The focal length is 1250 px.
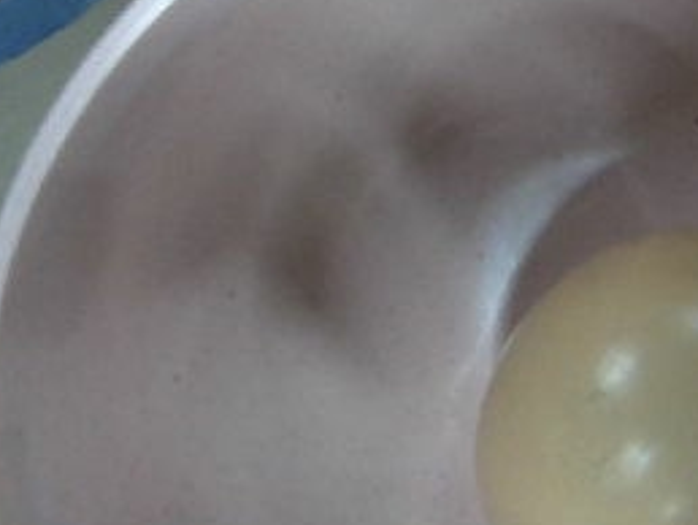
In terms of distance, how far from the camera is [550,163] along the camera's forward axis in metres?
0.194

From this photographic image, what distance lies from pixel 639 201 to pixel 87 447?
8.9 centimetres

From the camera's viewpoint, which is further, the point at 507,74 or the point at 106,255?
the point at 507,74

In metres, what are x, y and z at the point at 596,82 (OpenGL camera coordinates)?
(0.038, 0.027, -0.186)

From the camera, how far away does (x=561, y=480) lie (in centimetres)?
17.6

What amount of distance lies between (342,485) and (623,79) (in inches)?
3.07

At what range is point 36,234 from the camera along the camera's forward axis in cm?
14.8

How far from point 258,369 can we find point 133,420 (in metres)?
0.024

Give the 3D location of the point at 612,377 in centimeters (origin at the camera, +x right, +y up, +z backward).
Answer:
(3.6, -1.6, -17.2)

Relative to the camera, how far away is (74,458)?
0.168 meters

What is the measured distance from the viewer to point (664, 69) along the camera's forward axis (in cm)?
18.3

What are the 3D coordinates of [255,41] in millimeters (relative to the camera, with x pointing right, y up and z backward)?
(-12, 28, -158)

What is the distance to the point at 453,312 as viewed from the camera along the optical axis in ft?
0.663

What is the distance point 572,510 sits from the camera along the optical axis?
6.96 inches

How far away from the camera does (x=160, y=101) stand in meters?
0.154

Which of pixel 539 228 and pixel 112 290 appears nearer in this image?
pixel 112 290

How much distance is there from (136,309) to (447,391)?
0.056 m

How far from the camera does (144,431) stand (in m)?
0.180

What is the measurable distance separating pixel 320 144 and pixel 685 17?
57 millimetres

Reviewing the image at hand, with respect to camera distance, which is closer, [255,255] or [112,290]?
[112,290]

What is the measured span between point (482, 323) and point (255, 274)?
0.038 meters
